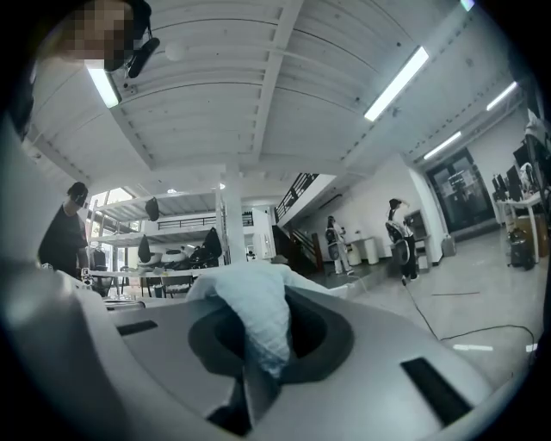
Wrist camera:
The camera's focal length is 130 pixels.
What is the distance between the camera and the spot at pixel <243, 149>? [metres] It's roughly 2.10m from the lens.
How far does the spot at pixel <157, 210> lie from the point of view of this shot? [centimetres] The camera is 112cm from the spot at pixel <157, 210>.
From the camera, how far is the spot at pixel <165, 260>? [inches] I'd say 44in.
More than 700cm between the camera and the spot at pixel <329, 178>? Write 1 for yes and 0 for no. 0
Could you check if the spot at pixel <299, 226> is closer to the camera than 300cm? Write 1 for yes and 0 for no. 0
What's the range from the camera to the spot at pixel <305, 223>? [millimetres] Depth: 6762mm.
